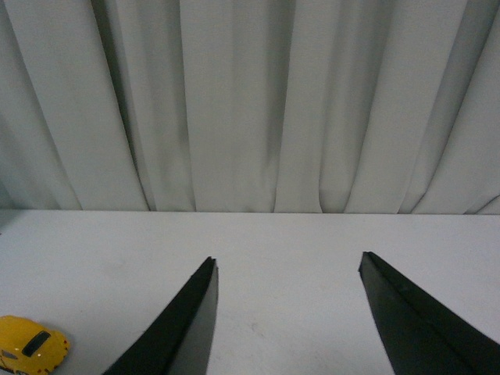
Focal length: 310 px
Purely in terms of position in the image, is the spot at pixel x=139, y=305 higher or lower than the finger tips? lower
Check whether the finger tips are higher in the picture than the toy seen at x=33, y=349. yes
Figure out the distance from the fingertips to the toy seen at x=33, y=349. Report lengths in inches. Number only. 13.2
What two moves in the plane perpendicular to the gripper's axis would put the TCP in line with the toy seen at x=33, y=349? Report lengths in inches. left by 8.8 and down by 8.7
